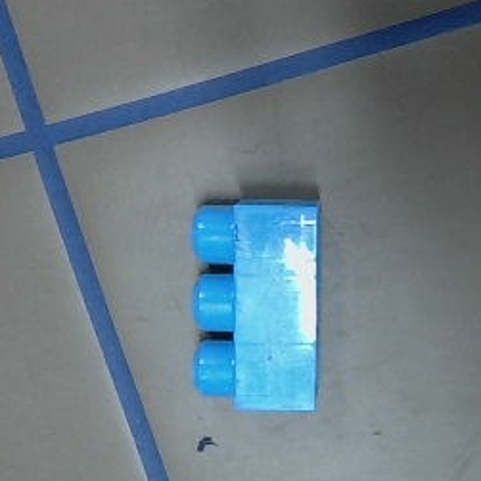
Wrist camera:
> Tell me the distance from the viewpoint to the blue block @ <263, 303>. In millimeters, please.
382 millimeters
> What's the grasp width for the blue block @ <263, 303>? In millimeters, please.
54 millimeters
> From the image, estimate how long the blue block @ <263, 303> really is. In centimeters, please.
9.1 centimeters
